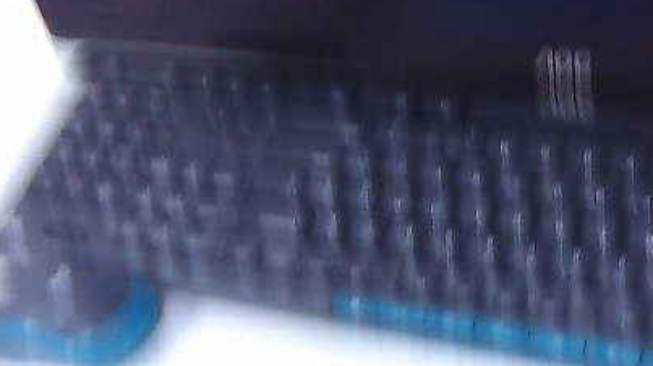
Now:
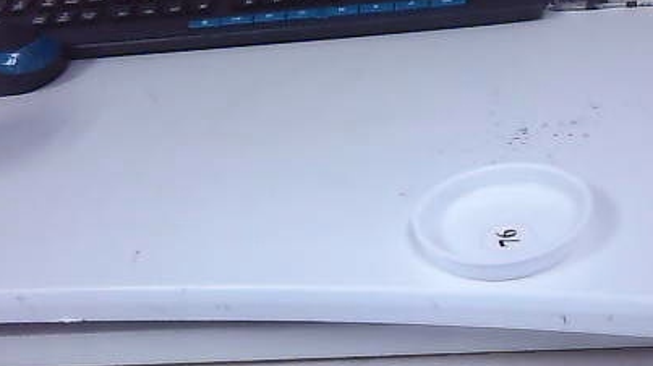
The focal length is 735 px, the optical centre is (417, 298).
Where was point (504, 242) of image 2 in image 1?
out of view
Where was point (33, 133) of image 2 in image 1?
out of view
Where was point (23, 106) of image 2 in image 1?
out of view
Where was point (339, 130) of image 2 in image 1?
out of view
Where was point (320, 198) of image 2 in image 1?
out of view
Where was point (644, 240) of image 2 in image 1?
out of view
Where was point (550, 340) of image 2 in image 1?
out of view
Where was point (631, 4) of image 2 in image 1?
out of view
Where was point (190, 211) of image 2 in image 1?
out of view
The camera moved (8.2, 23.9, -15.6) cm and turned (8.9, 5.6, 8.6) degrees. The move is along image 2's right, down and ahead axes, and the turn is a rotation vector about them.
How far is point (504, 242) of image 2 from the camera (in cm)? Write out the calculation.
In image 1: out of view, so can't triangulate
Depth by eye ≈ 27.5 cm
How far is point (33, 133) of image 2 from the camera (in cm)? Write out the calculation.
In image 1: out of view, so can't triangulate
Depth by eye ≈ 41.8 cm
